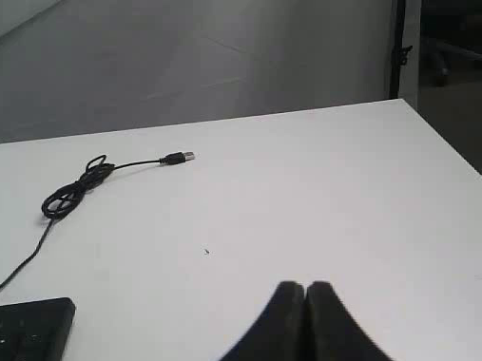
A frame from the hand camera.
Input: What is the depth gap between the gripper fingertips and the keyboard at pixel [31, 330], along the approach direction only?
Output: Looks like 177 millimetres.
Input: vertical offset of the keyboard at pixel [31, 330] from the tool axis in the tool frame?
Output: For the arm to point straight at the keyboard at pixel [31, 330], its up/down shift in the gripper frame is 118 millimetres down.
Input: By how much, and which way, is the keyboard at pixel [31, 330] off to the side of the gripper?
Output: 183 millimetres left to line up with the keyboard at pixel [31, 330].
